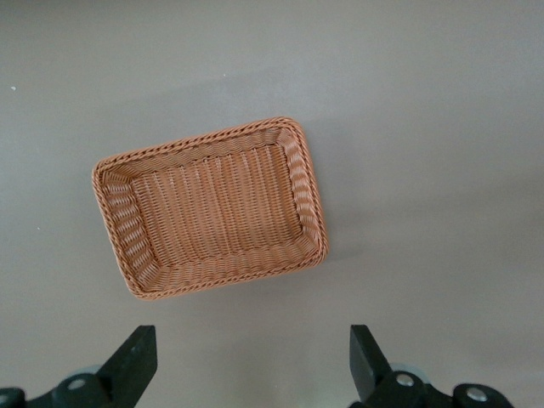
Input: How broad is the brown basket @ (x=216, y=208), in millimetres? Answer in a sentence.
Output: The width across the brown basket @ (x=216, y=208) works out to 243 millimetres.
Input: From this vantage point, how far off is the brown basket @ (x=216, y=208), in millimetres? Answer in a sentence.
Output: The estimated depth of the brown basket @ (x=216, y=208) from the camera is 583 millimetres.
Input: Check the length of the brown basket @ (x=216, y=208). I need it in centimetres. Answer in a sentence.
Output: Based on the photo, the length of the brown basket @ (x=216, y=208) is estimated at 34.1 centimetres.
